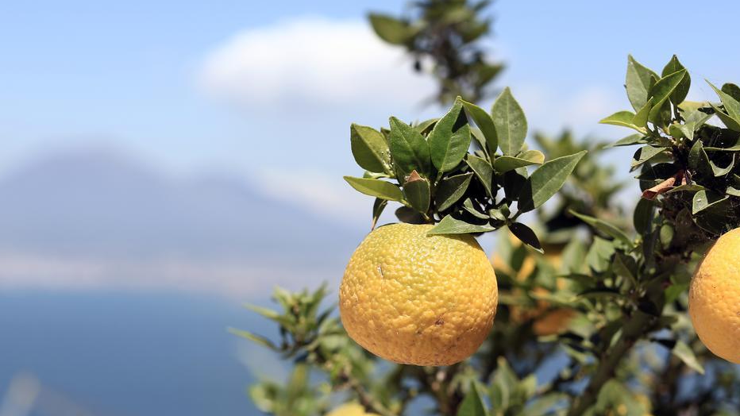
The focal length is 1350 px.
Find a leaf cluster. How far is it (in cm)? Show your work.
Pixel: (458, 170)
Edges: (344, 178), (568, 174)
Size in the image = sqrt((568 - 344)^2 + (178 - 174)^2) = 224 px
Real size: about 8.9 cm
Depth = focal length * real size / size in the image = 1350 * 8.9 / 224 = 53.6 cm
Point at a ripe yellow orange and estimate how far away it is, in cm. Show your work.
Pixel: (418, 294)
Edges: (341, 283), (495, 309)
Size in the image = sqrt((495 - 341)^2 + (309 - 283)^2) = 156 px
Real size: about 6.1 cm
Depth = focal length * real size / size in the image = 1350 * 6.1 / 156 = 52.8 cm
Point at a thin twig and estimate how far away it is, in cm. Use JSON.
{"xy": [577, 411], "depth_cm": 60.8}
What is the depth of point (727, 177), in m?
0.525
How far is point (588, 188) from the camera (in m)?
0.879
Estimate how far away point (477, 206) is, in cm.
54.8
